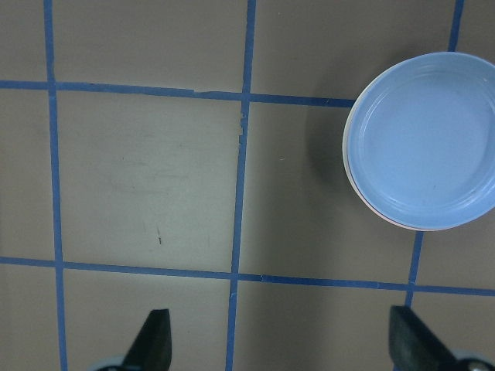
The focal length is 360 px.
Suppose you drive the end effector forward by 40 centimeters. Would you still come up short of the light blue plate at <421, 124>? no
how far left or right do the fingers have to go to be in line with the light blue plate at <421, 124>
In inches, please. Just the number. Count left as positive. -7.8
